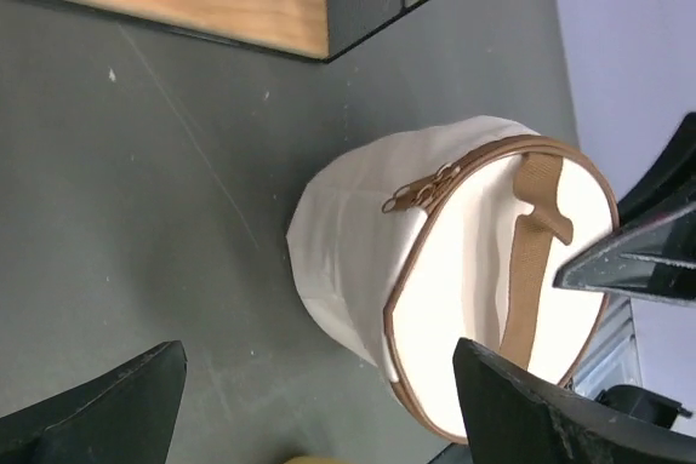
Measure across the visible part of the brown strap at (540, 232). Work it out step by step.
Real span ~ 11.3 cm
Opposite edges: (529, 363), (548, 155)
Span in the image = sqrt((548 - 529)**2 + (363 - 155)**2) = 209 px
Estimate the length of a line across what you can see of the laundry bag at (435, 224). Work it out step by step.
Real span ~ 19.6 cm
Opposite edges: (356, 149), (578, 361)
Span in the image = sqrt((578 - 356)**2 + (361 - 149)**2) = 307 px
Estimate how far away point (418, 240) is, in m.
0.218
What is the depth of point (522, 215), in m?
0.247
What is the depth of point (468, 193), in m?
0.232
